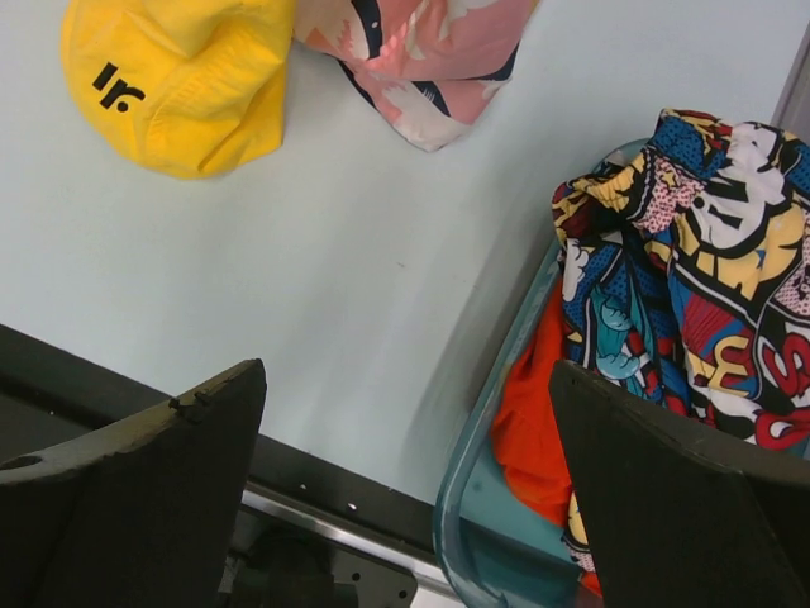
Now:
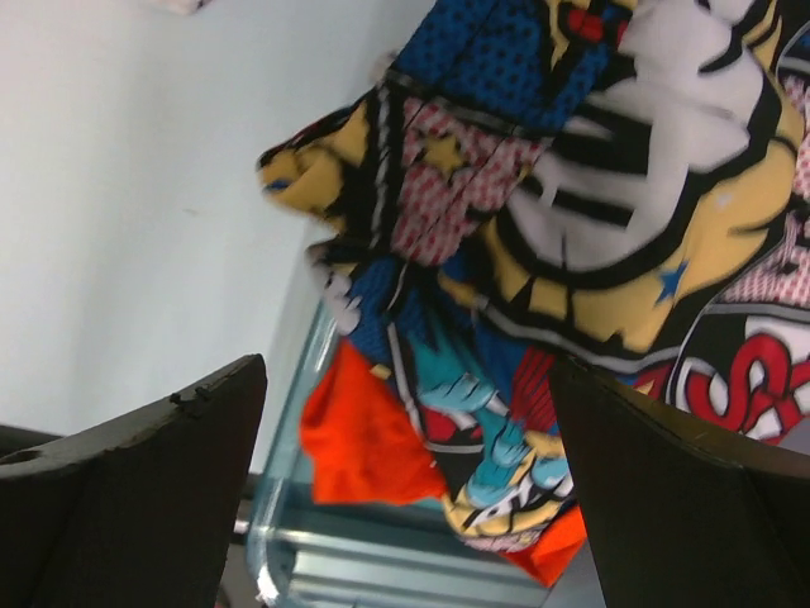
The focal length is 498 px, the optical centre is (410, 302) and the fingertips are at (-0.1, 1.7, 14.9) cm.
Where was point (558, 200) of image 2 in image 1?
[710, 210]
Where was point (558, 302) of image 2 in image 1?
[710, 264]
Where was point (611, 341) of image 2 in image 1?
[736, 289]
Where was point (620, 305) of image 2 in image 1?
[739, 269]
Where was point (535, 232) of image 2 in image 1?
[701, 223]
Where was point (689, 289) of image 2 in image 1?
[765, 274]
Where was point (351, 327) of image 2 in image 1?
[570, 297]
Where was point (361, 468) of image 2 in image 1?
[542, 427]
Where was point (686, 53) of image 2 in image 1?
[751, 163]
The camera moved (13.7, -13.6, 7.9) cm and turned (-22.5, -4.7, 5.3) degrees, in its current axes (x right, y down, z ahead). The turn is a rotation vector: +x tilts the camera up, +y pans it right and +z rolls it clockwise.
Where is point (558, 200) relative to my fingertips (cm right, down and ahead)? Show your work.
Same point in image 1: (710, 210)
Lens distortion: small
With the camera's turn undone = (710, 210) rotated by (22.5, 4.7, -5.3) degrees = (813, -75)
Parallax in y = -75 - 200 = -275 px
Pixels from centre = -75 - 302 = -377 px
Depth = (focal length * move down - pixels from centre * move ahead) / parallax = (498 * (-13.6) - (-377) * 7.9) / (-275) = (-6772.8 - (-2978.3)) / (-275) = -3794.5 / (-275) = 13.8 cm
Right of the camera = (x - centre x) * depth / focal length = (558 - 410) * 13.8 / 498 = 4.1 cm
Down from the camera = (y - centre y) * depth / focal length = (200 - 302) * 13.8 / 498 = -2.8 cm
Offset = (right, down, depth) - fingertips = (4.1, -2.8, 13.8) - (-0.1, 1.7, 14.9) = (4.2, -4.5, -1.1) cm
Between the fingers? no
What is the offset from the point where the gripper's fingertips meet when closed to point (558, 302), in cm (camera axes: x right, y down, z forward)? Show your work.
Same point in image 1: (710, 264)
Lens distortion: small
With the camera's turn undone = (710, 264) rotated by (22.5, 4.7, -5.3) degrees = (800, 3)
Parallax in y = 3 - 302 = -299 px
Pixels from centre = 3 - 302 = -299 px
Depth = (focal length * move down - pixels from centre * move ahead) / parallax = (498 * (-13.6) - (-299) * 7.9) / (-299) = (-6772.8 - (-2362.1)) / (-299) = -4410.7 / (-299) = 14.8 cm
Right of the camera = (x - centre x) * depth / focal length = (558 - 410) * 14.8 / 498 = 4.4 cm
Down from the camera = (y - centre y) * depth / focal length = (302 - 302) * 14.8 / 498 = 0.0 cm
Offset = (right, down, depth) - fingertips = (4.4, 0.0, 14.8) - (-0.1, 1.7, 14.9) = (4.5, -1.7, -0.1) cm
Between the fingers? maybe
